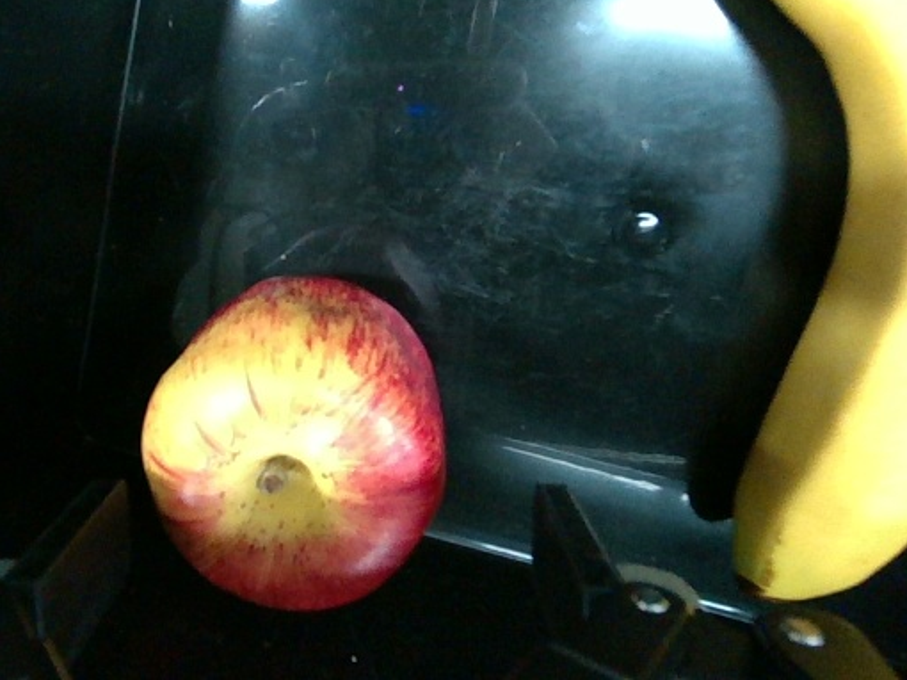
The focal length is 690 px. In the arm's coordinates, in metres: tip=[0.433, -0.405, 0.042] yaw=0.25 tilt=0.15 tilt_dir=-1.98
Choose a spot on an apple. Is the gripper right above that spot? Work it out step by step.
Apple: at (294, 458)
Spot straight below the gripper: (330, 521)
Error right in the picture ≈ -0.004 m
Error up in the picture ≈ 0.026 m
Picture right, in the arm's axes = (cos(yaw), sin(yaw)) = (cos(0.25), sin(0.25)) = (0.969, 0.247)
Picture up, in the arm's axes = (-sin(yaw), cos(yaw)) = (-0.247, 0.969)
Move = error right × picture right + error up × picture up = -0.004 × (0.969, 0.247) + 0.026 × (-0.247, 0.969) = (-0.010, 0.024) m
New position = tip + move = (0.433, -0.405) + (-0.010, 0.024) = (0.423, -0.381) m
Distance to move = √((-0.010)² + 0.024²) = 0.026 m
Lined up (within 0.02 m)? 0.026 ≥ 0.02, so no
